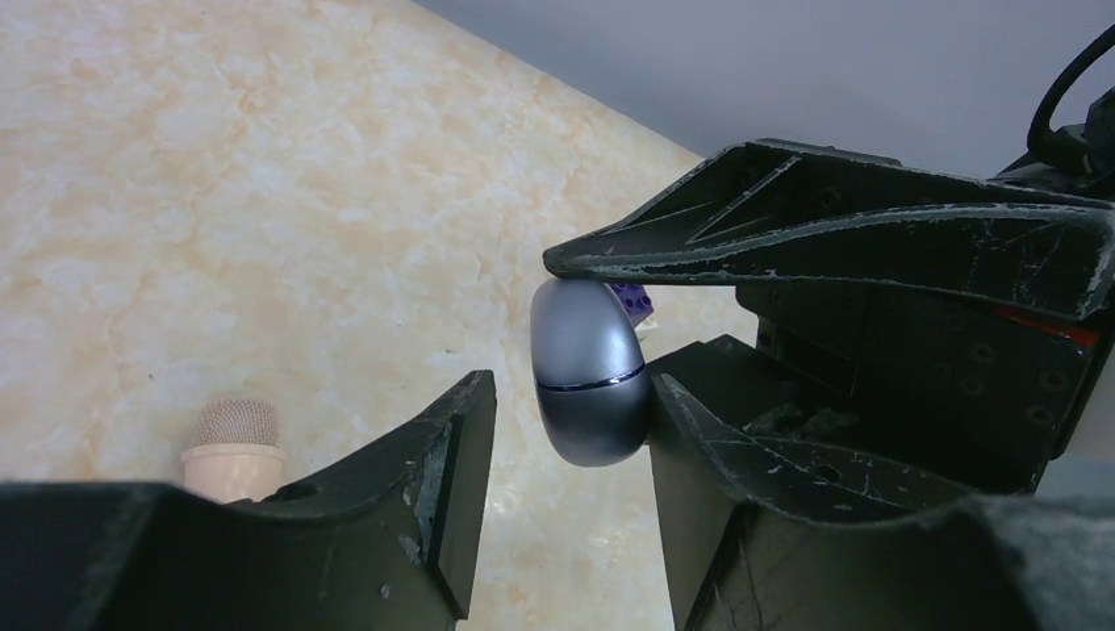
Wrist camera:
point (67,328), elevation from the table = 0.000 metres
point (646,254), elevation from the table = 0.273 metres
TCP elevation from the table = 0.247 metres
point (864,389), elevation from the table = 0.264 metres
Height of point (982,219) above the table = 0.326 metres
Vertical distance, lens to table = 0.373 metres
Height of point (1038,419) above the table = 0.301 metres
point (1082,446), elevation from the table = 0.300 metres
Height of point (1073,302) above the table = 0.327 metres
